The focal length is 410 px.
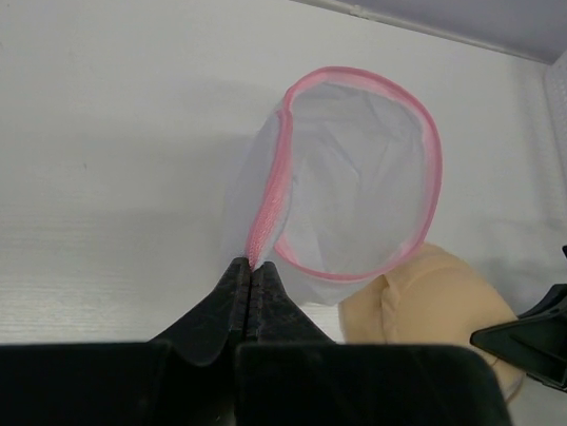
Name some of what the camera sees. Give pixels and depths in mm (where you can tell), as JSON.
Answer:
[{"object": "laundry bag", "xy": [357, 174]}, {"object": "counter", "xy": [58, 153], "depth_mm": 351}]

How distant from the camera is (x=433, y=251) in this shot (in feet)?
1.427

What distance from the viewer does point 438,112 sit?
0.540 metres

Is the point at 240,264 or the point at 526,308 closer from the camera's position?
the point at 240,264

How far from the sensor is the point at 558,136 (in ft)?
2.022

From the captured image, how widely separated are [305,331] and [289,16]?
48.4cm

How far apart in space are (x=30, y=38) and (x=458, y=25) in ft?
1.789

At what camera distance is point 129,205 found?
361mm

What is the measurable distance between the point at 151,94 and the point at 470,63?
0.450 meters

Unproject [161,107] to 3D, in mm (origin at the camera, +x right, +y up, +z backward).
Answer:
(-119, 103, -399)

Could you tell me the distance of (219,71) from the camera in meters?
0.435

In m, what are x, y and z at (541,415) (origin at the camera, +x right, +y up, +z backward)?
(0.289, -0.228, -0.462)

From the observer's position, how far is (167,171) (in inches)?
15.06

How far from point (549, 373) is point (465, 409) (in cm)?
43.1

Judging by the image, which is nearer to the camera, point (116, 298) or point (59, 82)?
point (116, 298)

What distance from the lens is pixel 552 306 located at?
1.344ft

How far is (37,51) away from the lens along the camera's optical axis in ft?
1.212

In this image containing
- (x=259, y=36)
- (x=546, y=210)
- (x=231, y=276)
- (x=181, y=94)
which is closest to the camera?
(x=231, y=276)
